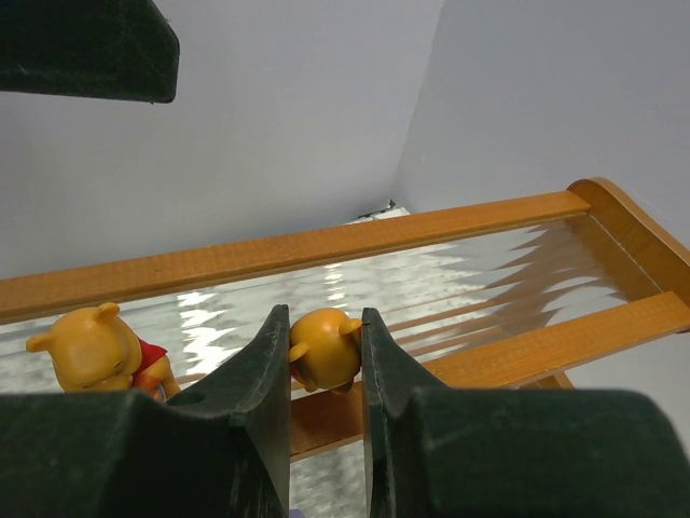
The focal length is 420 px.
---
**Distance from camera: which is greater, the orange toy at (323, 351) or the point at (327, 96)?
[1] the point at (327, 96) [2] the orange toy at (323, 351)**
1

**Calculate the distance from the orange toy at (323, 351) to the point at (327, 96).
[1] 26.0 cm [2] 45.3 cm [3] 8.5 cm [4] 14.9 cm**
2

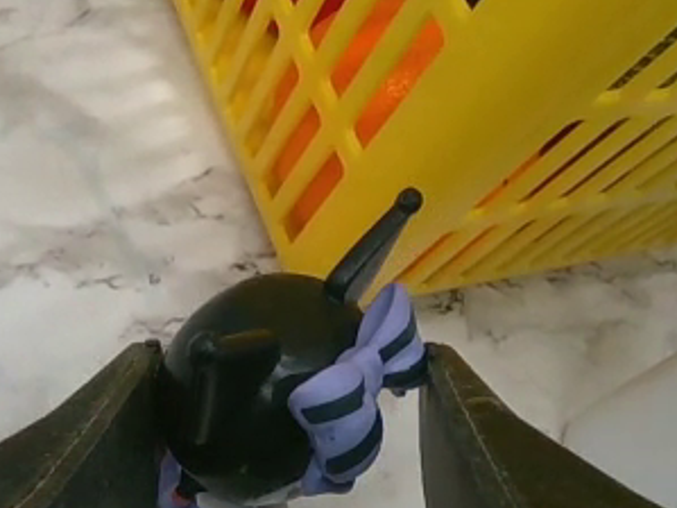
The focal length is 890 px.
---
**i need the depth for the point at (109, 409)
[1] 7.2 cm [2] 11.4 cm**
2

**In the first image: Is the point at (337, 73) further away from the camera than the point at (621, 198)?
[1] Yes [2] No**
1

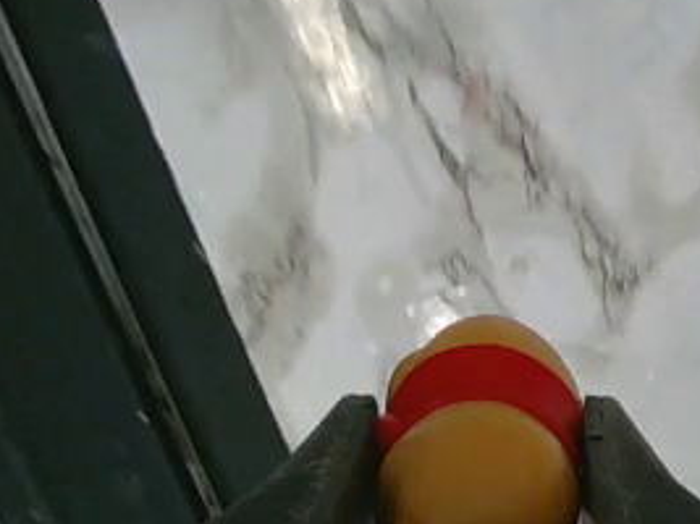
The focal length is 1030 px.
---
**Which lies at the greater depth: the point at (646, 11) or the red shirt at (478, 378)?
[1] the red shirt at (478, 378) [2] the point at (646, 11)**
2

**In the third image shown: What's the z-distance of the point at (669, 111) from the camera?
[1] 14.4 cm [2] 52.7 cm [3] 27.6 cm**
3

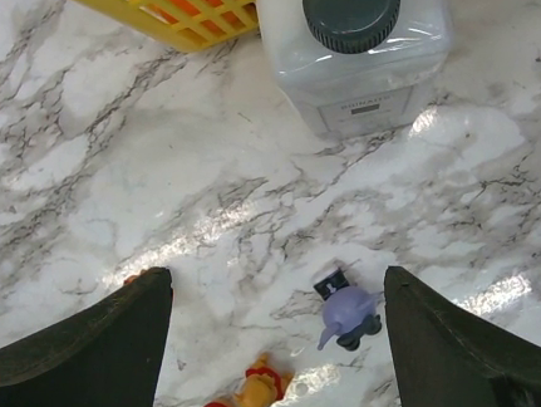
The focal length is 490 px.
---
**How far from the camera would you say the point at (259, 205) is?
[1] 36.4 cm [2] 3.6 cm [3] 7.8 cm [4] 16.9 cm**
1

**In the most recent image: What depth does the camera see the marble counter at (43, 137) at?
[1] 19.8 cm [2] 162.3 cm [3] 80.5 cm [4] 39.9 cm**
4

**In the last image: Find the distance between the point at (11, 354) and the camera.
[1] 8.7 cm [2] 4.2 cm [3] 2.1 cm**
1

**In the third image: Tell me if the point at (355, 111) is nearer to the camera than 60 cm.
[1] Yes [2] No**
1

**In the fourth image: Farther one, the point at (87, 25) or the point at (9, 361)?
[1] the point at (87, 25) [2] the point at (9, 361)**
1

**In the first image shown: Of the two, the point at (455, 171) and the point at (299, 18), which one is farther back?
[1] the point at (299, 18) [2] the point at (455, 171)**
2

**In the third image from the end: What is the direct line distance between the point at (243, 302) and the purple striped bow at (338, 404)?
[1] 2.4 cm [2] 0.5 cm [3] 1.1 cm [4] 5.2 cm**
1

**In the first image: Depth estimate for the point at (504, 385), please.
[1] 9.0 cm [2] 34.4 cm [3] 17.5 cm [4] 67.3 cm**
3

